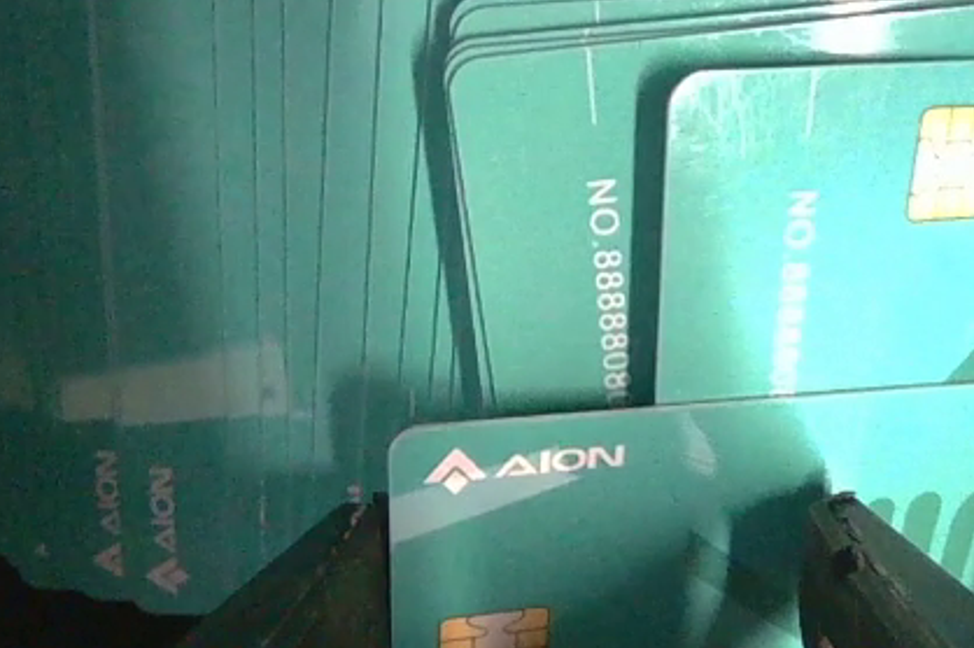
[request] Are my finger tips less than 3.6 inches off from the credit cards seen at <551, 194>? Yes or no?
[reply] Yes.
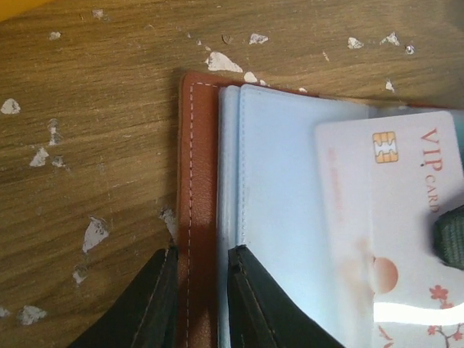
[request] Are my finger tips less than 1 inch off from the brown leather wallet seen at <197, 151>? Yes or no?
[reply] No.
